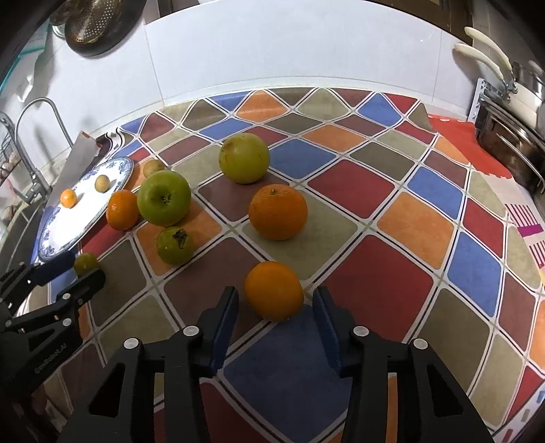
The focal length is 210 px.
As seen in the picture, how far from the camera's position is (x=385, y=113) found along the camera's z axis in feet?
0.996

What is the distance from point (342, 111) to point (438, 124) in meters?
0.224

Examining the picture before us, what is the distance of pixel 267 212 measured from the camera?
13.8 centimetres

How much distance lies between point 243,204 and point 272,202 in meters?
0.054

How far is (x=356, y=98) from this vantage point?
0.991 ft

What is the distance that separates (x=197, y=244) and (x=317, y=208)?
0.341 feet

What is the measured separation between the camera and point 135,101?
12.09 inches

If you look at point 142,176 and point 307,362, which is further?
point 142,176

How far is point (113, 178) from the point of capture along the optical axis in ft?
0.803

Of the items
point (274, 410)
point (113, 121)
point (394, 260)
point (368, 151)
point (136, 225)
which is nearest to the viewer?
point (274, 410)

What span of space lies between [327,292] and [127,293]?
15.1cm

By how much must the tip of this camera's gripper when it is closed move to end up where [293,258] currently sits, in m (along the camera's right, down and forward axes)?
(0.011, -0.020, 0.018)

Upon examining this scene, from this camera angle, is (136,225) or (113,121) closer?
(136,225)

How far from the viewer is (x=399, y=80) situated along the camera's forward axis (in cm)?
28.7

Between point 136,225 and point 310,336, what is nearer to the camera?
point 310,336

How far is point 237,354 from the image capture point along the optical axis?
4.26 inches

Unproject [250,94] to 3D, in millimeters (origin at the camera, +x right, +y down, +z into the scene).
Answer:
(-44, -245, 307)

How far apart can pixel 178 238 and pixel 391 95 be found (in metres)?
0.429

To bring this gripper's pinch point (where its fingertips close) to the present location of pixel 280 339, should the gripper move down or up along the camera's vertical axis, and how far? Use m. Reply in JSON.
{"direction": "down", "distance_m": 0.026}

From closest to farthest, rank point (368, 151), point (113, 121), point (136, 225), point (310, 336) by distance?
point (310, 336)
point (136, 225)
point (368, 151)
point (113, 121)

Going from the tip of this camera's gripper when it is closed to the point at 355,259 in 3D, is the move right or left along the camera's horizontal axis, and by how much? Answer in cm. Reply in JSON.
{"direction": "right", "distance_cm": 5.6}

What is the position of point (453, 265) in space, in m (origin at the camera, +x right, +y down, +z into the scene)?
(0.148, 0.026, 0.128)

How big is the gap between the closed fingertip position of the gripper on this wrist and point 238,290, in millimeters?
26

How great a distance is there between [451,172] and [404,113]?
0.580ft

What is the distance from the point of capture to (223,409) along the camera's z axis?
8.6 centimetres

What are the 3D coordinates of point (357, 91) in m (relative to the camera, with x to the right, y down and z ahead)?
(0.150, -0.263, 0.299)

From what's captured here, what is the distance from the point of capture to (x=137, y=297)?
0.132 metres
